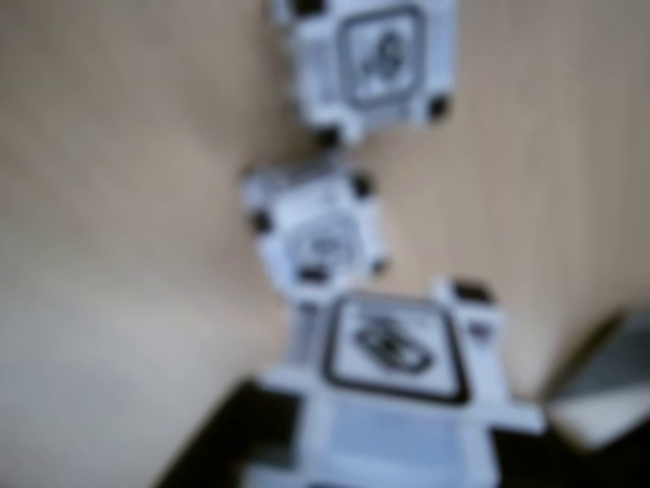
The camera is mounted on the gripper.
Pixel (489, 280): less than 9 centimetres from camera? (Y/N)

N

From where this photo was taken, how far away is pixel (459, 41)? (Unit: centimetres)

12.3 centimetres

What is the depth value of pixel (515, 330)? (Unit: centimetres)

17.3 centimetres

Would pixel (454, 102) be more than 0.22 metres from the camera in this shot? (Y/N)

N

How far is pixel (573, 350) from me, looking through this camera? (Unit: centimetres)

16.8 centimetres

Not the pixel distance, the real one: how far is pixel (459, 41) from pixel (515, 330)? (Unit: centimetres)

18.1 centimetres

